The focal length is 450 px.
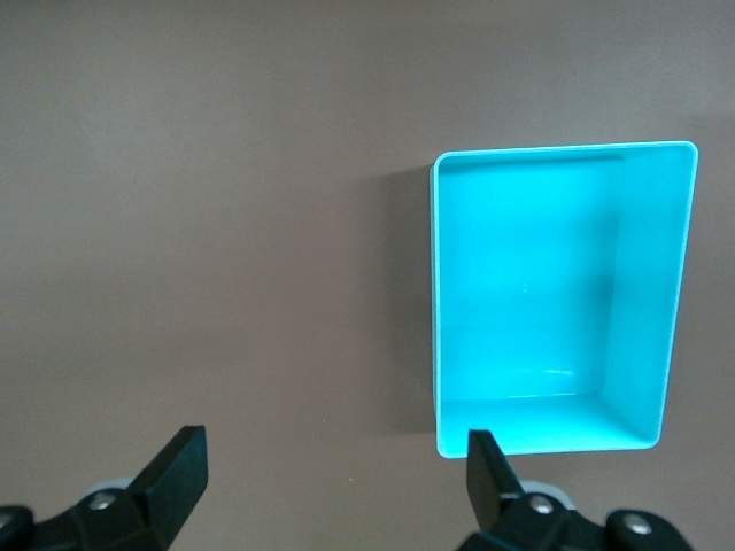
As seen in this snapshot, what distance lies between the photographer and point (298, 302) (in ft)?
1.774

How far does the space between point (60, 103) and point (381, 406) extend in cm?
51.4

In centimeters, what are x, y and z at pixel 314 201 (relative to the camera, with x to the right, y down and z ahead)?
(-6.5, -8.7, 51.1)

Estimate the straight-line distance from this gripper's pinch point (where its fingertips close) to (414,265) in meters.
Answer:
0.379

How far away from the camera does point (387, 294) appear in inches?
21.20

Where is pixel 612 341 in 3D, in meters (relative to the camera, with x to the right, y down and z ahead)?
(0.297, 0.079, 0.540)

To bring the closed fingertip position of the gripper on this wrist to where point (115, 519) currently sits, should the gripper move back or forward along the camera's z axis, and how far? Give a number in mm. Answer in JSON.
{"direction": "back", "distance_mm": 64}

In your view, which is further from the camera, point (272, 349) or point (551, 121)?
point (272, 349)

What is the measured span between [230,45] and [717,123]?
541 mm

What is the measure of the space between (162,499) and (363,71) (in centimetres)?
45.9

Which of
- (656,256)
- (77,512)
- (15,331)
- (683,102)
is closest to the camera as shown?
(77,512)

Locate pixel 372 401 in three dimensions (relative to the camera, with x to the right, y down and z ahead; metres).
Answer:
(0.003, 0.160, 0.574)

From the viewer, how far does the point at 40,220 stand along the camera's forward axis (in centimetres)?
51.6

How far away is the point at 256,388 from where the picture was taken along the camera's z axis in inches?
22.40

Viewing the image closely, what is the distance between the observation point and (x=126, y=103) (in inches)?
19.06

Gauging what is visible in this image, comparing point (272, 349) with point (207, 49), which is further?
point (272, 349)

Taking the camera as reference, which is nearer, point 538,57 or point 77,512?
point 77,512

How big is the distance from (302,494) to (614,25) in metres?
0.682

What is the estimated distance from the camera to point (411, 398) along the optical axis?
0.573m

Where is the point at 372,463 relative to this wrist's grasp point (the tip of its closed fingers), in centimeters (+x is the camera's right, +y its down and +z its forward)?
(1.4, 19.1, 43.3)

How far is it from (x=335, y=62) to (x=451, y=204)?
0.658 ft

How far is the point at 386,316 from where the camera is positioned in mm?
546

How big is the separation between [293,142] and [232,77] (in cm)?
9.3

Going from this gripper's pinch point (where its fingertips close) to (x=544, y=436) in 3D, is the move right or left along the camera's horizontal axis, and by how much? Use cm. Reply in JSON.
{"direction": "right", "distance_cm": 20.5}

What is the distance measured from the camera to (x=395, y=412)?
0.578 m

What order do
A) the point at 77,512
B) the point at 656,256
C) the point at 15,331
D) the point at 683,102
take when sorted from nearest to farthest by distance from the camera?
the point at 77,512 < the point at 656,256 < the point at 683,102 < the point at 15,331

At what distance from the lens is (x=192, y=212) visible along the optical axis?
51.4 centimetres
